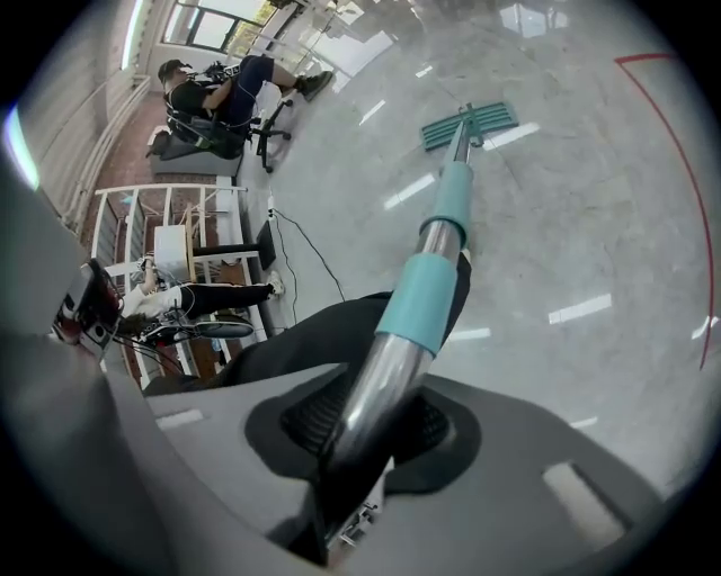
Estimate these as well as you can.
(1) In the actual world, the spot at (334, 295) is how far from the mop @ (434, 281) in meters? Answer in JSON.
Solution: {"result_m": 0.889}
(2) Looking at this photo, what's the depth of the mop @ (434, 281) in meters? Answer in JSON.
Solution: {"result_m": 0.073}
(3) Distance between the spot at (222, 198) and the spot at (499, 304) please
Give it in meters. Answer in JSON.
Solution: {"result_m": 3.268}
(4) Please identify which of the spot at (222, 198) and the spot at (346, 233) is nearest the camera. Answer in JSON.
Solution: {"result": "spot at (346, 233)"}
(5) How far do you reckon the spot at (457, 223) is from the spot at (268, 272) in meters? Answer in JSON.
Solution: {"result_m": 1.735}
